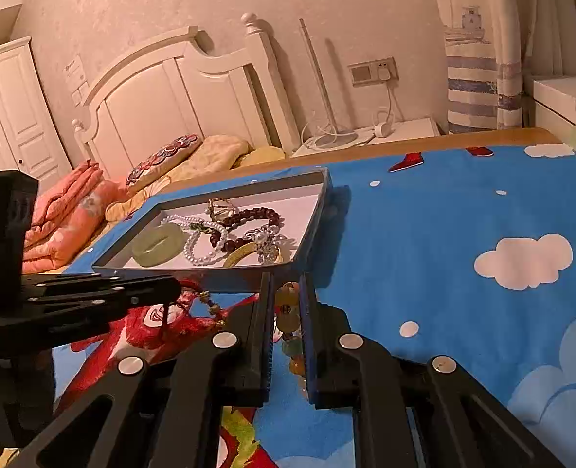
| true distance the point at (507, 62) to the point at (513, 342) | 49 cm |
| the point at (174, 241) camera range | 36 cm |
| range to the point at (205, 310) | 26 cm |
